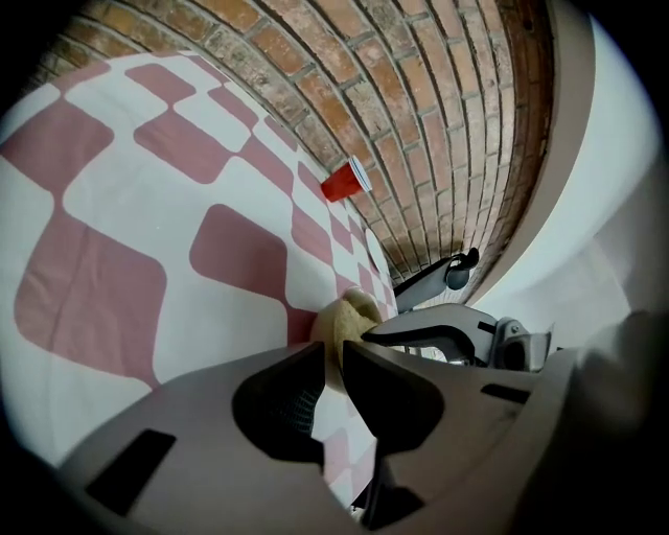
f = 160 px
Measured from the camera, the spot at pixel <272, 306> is 128 mm away.
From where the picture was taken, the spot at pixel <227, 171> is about 123 mm away.
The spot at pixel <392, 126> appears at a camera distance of 266 mm.
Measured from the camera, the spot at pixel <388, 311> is 445 mm away.
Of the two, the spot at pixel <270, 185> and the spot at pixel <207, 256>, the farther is the spot at pixel <270, 185>.
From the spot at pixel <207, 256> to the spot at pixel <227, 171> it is 92 mm.
